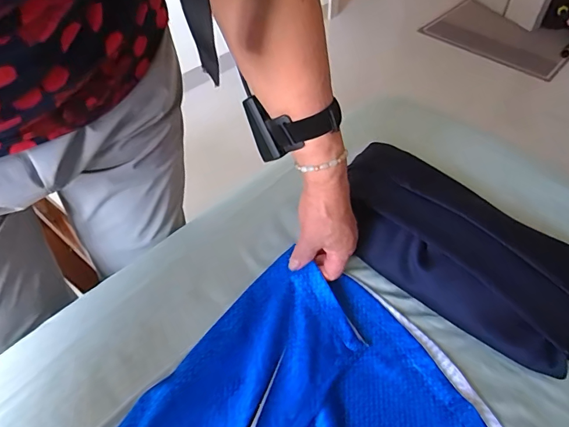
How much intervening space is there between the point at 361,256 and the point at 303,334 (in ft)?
0.43

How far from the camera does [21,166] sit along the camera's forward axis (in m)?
0.39

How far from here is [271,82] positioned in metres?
0.35

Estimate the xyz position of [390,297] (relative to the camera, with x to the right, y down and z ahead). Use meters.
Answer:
(0.128, 0.101, 0.490)

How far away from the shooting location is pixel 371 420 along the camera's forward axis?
0.40 metres

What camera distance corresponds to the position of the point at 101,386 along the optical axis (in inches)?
16.41

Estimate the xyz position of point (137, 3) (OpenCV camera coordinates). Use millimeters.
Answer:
(-123, -176, 358)

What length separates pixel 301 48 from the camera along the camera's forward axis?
0.34 meters

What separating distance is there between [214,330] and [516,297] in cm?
31.8

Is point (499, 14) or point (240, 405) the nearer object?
point (240, 405)

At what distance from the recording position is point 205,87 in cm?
64.8

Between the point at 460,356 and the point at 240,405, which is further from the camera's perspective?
the point at 460,356

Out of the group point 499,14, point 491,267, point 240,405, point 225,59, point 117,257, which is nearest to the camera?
point 240,405

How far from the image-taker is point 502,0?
2095mm

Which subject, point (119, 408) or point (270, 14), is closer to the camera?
point (270, 14)

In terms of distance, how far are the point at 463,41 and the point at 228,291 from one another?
2.29 metres

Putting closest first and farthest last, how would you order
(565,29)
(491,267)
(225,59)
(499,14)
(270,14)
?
(270,14) < (491,267) < (225,59) < (565,29) < (499,14)

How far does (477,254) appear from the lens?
44.1cm

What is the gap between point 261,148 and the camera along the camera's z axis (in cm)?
44.8

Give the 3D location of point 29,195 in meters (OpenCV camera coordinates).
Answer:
(-0.236, -0.016, 0.399)

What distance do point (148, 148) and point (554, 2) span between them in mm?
2284

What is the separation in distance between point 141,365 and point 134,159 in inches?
8.39

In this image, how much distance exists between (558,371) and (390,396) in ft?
0.58
